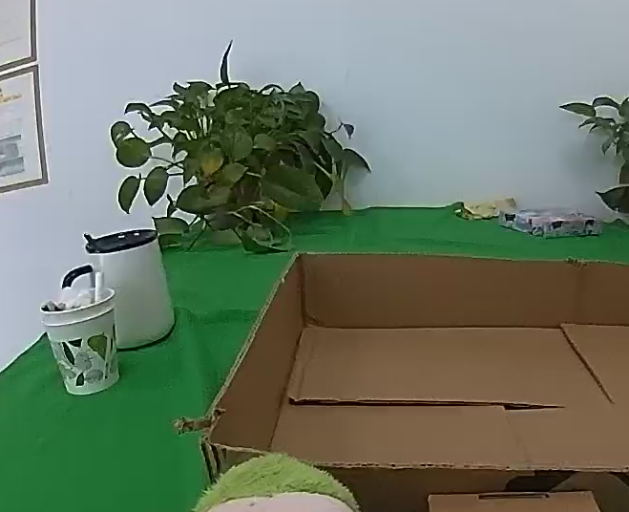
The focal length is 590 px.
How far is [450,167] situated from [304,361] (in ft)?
3.011

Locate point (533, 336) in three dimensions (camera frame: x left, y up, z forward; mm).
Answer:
(-215, -73, 545)

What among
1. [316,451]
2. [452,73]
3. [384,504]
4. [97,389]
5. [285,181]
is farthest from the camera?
[452,73]

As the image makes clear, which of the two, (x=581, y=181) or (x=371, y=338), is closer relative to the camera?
(x=371, y=338)

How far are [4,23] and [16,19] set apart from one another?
0.041 meters

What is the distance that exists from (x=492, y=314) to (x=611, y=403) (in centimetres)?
17.7

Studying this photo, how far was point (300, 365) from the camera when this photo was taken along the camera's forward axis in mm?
499

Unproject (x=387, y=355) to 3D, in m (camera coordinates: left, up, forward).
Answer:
(-0.065, -0.089, 0.516)

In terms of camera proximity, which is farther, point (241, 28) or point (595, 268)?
point (241, 28)

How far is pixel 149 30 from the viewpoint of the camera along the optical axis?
1.311 metres

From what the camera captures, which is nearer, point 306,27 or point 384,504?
point 384,504

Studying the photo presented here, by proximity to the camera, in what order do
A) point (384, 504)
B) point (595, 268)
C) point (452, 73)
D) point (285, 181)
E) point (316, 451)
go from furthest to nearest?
1. point (452, 73)
2. point (285, 181)
3. point (595, 268)
4. point (316, 451)
5. point (384, 504)

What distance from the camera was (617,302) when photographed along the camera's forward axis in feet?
1.830

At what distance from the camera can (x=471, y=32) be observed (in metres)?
1.233

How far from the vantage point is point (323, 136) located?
121.1cm

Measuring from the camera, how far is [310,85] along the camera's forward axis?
1.304m

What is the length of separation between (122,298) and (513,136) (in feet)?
3.302

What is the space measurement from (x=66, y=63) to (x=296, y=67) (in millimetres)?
582

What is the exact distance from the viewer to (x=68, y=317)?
47.0 centimetres

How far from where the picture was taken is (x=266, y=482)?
0.607 feet

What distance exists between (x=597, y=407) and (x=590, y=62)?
1.071 metres

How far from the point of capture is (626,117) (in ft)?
3.722

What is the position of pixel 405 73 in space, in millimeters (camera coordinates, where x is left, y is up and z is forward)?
(-192, 422, 1274)
